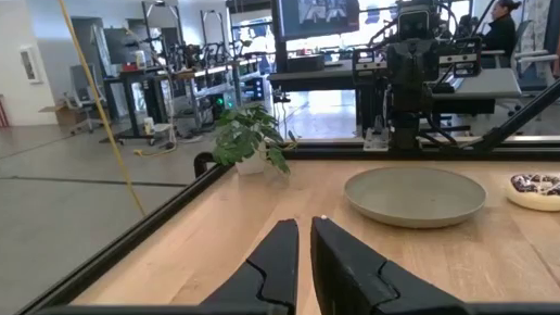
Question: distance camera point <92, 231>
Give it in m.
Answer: 2.214m

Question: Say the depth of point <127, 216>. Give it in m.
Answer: 2.370m

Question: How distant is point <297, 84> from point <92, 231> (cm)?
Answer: 177.2cm

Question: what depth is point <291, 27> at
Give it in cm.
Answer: 123.1cm

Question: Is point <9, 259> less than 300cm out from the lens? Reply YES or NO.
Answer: YES

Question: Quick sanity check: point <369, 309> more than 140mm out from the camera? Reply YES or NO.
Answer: NO

